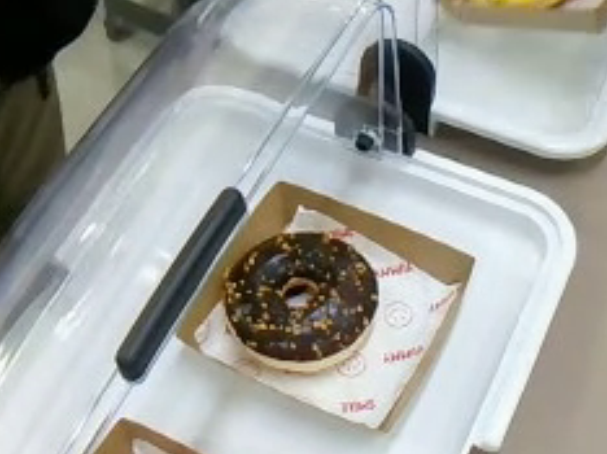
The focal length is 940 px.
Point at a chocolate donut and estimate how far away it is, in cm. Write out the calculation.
Position in the image: (302, 297)
Opposite edges: (224, 302), (377, 302)
Span in pixels = 377 - 224 = 153 px
Actual span ~ 9.3 cm
Distance = focal length * actual span / span in pixels = 940 * 9.3 / 153 = 57.1 cm
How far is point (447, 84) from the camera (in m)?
0.691
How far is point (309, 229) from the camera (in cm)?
60.6
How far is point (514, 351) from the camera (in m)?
0.554
